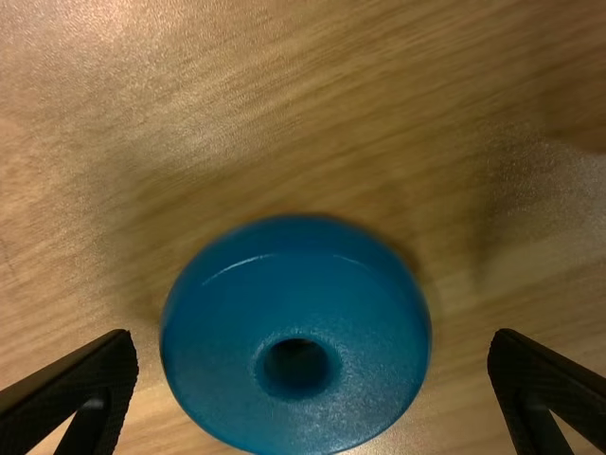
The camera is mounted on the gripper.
In camera coordinates, the spot at (114,327) has a depth of 105 mm.
In camera coordinates, the spot at (226,80) has a depth of 81 mm.
In camera coordinates, the spot at (530,362) has a depth of 69 mm.
In camera coordinates, the spot at (510,318) has a depth of 108 mm.
In camera coordinates, the spot at (289,77) has a depth of 82 mm.
In camera coordinates, the spot at (373,127) has a depth of 86 mm.
From the lens, the spot at (561,270) is about 102 mm away.
The spot at (289,77) lies at a distance from the spot at (510,318) of about 91 mm.
